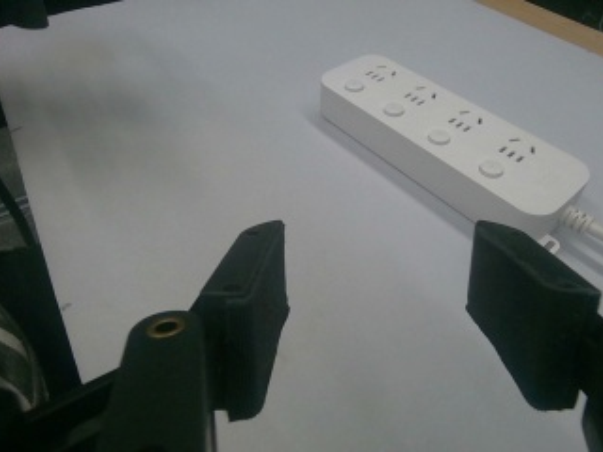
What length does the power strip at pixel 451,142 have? 7.6in
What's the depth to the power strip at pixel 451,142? 10.6in
